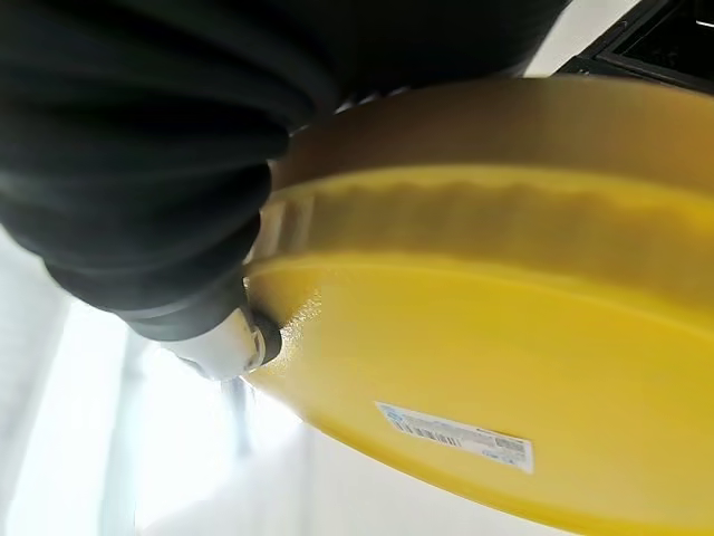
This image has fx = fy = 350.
What distance separates the spot at 213,264 from the camera? A rough figure will do. Tell me briefly. That's 70 millimeters.
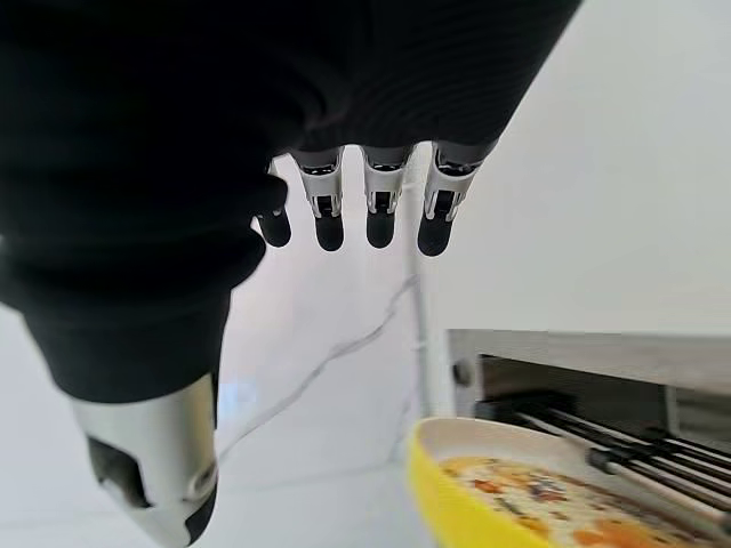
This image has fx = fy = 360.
What distance separates the spot at 274,217 from the camera? A rough figure will do. Tell me briefly. That's 168 millimeters.
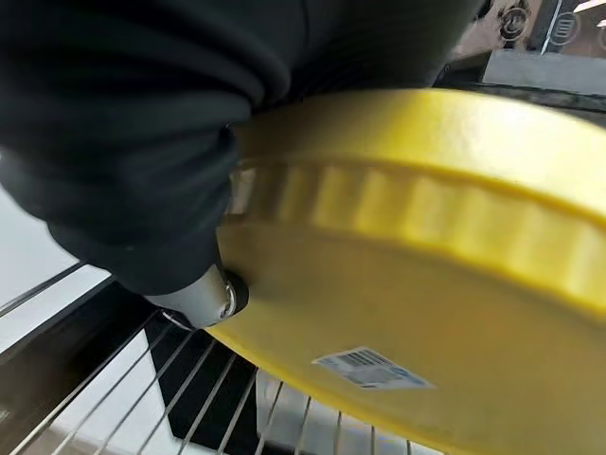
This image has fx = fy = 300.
What distance separates the spot at 369,42 from the camera? A rough figure will do. Tell me briefly. That's 61 millimeters.
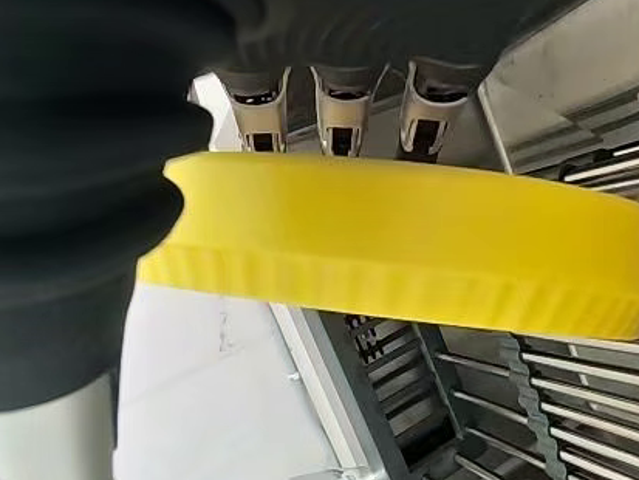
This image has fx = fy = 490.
What distance separates the spot at 389,456 from the camera? A rough figure will do. Tell me briefly. That's 369 millimeters.
